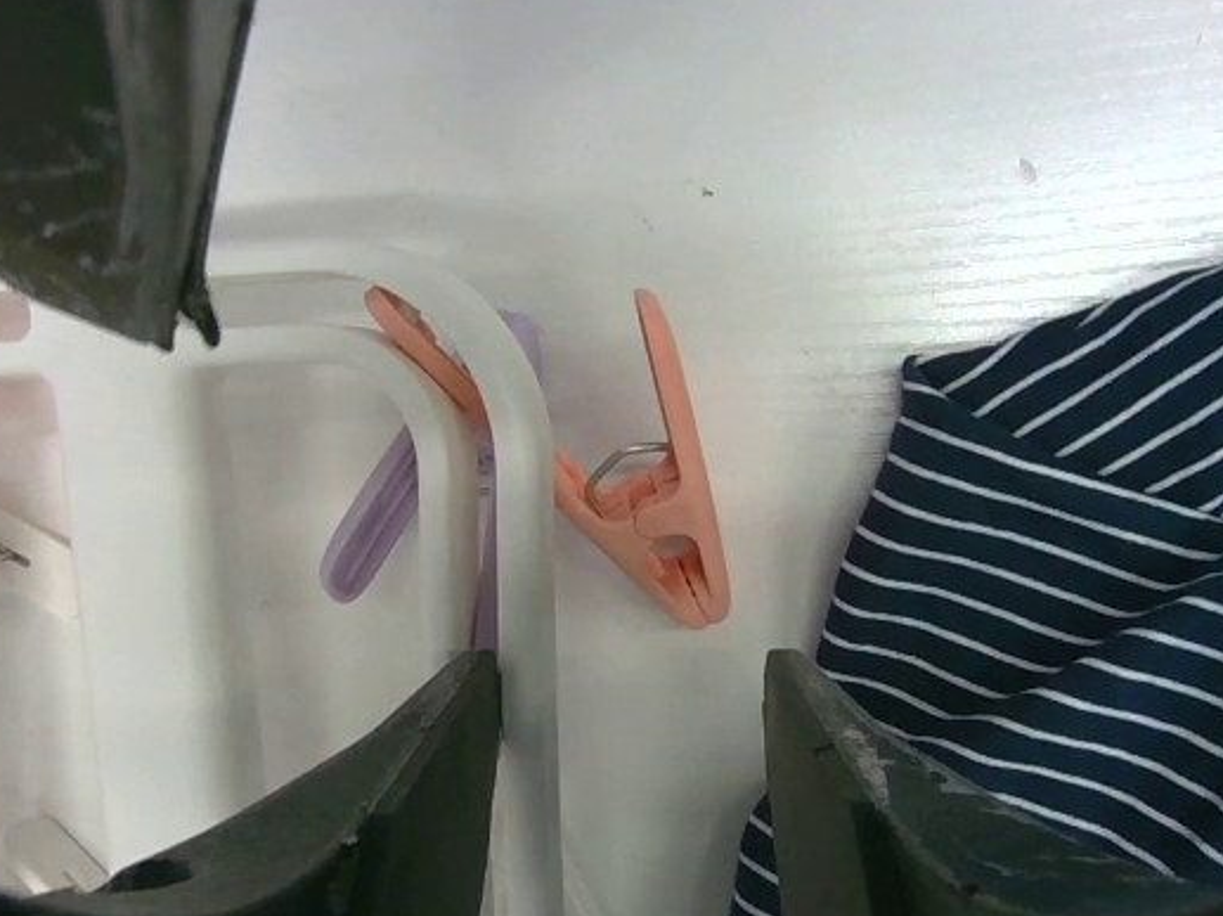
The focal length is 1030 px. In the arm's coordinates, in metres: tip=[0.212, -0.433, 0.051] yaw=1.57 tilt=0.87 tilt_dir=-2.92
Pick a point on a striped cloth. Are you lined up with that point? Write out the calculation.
Striped cloth: pixel (1221, 609)
Going straight down, the gripper lands at: (683, 632)
Gap right in the picture ≈ 0.082 m
Gap up in the picture ≈ 0.009 m
Picture right, in the arm's axes = (cos(yaw), sin(yaw)) = (cos(1.57), sin(1.57)) = (0.001, 1.000)
Picture up, in the arm's axes = (-sin(yaw), cos(yaw)) = (-1.000, 0.001)
Move = gap right * picture right + gap up * picture up = 0.082 * (0.001, 1.000) + 0.009 * (-1.000, 0.001) = (-0.009, 0.082) m
Goal = tip + move = (0.212, -0.433) + (-0.009, 0.082) = (0.203, -0.351) m
Length of the move = sqrt((-0.009)^2 + 0.082^2) = 0.082 m
Lined up (within 0.02 m)? 0.082 >= 0.02, so no
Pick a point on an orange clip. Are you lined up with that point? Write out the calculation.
Orange clip: pixel (644, 514)
Going straight down, the gripper lands at: (683, 632)
Gap right in the picture ≈ -0.004 m
Gap up in the picture ≈ 0.022 m
Picture right, in the arm's axes = (cos(yaw), sin(yaw)) = (cos(1.57), sin(1.57)) = (0.001, 1.000)
Picture up, in the arm's axes = (-sin(yaw), cos(yaw)) = (-1.000, 0.001)
Move = gap right * picture right + gap up * picture up = -0.004 * (0.001, 1.000) + 0.022 * (-1.000, 0.001) = (-0.022, -0.004) m
Goal = tip + move = (0.212, -0.433) + (-0.022, -0.004) = (0.190, -0.437) m
Length of the move = sqrt((-0.022)^2 + (-0.004)^2) = 0.022 m
Lined up (within 0.02 m)? 0.022 >= 0.02, so no
